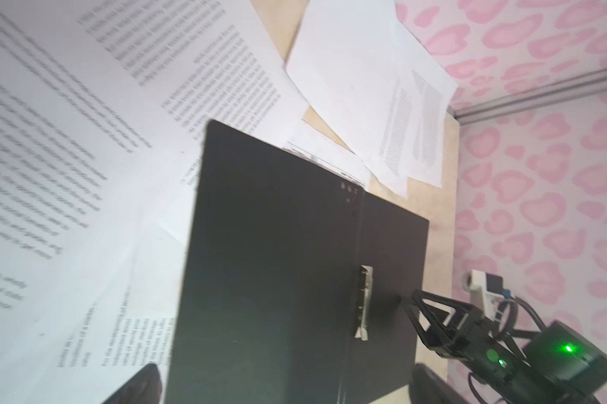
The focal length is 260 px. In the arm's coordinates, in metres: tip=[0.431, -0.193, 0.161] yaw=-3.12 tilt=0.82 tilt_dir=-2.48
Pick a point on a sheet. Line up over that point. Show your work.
Sheet: pixel (367, 76)
Going straight down, the gripper lands at: (158, 296)
Error right in the picture ~ 0.293 m
Error up in the picture ~ 0.264 m
Picture right, in the arm's axes = (cos(yaw), sin(yaw)) = (cos(-3.12), sin(-3.12)) = (-1.000, -0.022)
Picture up, in the arm's axes = (-sin(yaw), cos(yaw)) = (0.022, -1.000)
Move = error right * picture right + error up * picture up = 0.293 * (-1.000, -0.022) + 0.264 * (0.022, -1.000) = (-0.287, -0.270) m
Goal = tip + move = (0.431, -0.193) + (-0.287, -0.270) = (0.144, -0.463) m
Distance to move = sqrt((-0.287)**2 + (-0.270)**2) = 0.394 m
Lined up before moving (within 0.02 m)? 0.394 >= 0.02, so no
